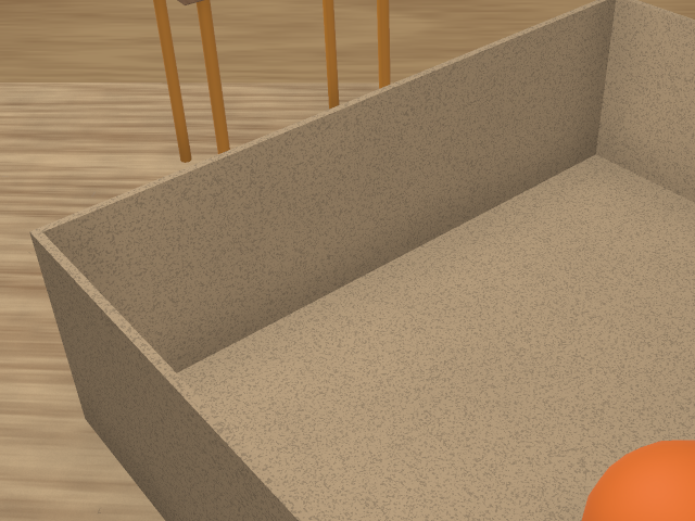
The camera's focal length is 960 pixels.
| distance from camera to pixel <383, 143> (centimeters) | 54.1 |
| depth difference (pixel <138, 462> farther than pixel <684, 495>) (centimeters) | 10.0 |
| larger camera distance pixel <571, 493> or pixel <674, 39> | pixel <674, 39> |
